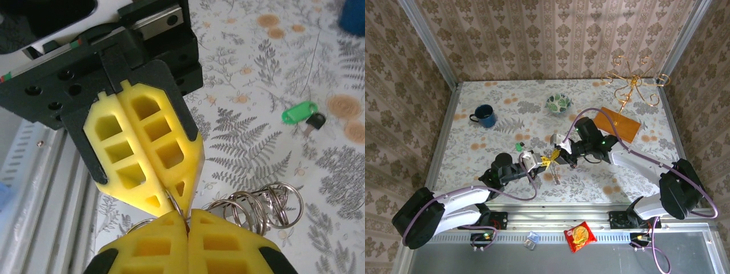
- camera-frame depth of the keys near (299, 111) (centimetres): 28.8
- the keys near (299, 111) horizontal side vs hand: right
